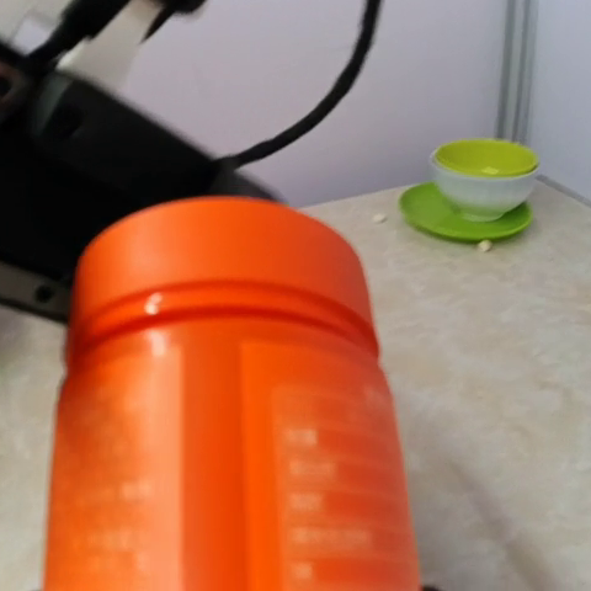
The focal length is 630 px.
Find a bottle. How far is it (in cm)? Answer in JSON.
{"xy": [228, 458], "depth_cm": 6.6}
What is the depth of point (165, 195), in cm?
15.8
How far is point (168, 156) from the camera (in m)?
0.153
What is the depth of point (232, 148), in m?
0.734
